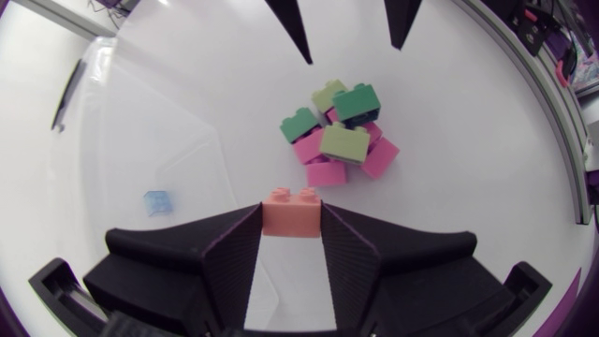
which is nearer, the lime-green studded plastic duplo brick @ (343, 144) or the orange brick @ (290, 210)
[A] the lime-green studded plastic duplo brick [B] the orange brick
[B] the orange brick
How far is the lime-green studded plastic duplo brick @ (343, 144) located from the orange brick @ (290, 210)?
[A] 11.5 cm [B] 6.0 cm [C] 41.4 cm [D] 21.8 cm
[B] 6.0 cm
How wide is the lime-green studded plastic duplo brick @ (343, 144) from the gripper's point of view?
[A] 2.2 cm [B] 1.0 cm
[A] 2.2 cm
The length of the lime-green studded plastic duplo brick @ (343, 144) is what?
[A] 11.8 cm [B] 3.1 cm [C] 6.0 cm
[B] 3.1 cm
